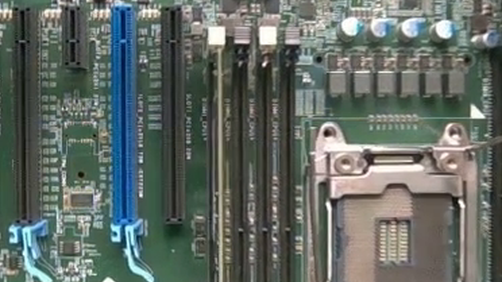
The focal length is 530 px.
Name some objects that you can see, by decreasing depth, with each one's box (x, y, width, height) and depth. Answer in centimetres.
- cylindrical capacitor: [429, 19, 27, 26], 22.6 cm
- cylindrical capacitor: [397, 18, 27, 25], 22.5 cm
- black PCIe slot: [161, 7, 25, 218], 22.0 cm
- black RAM slot: [62, 7, 27, 63], 21.8 cm
- black PCIe slot: [13, 8, 29, 216], 21.7 cm

